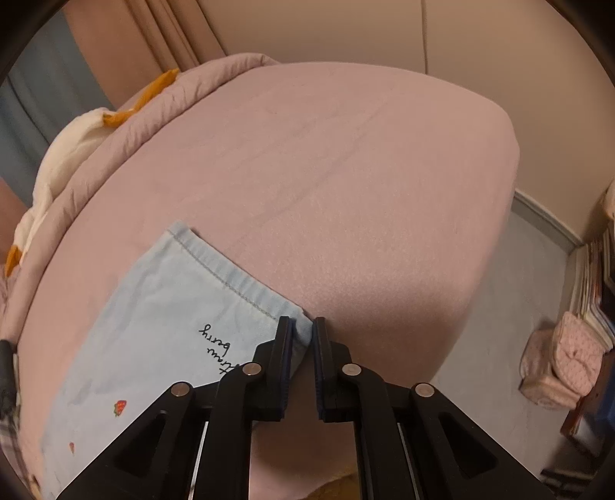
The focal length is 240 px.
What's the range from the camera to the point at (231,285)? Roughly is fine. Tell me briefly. 6 in, roughly.
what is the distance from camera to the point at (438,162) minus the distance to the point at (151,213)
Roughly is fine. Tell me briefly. -3 in.
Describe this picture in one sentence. A dark two-fingered gripper holds the corner of a light blue piece of fabric lying on a pink-covered bed, with a pale wall behind and some items on the floor to the right.
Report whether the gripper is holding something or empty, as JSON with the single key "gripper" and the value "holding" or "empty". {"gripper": "holding"}
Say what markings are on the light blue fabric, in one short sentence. It has small red strawberry-like motifs and dark cursive lettering.
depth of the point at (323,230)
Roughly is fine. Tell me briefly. The camera is 6 in from the point at (323,230).
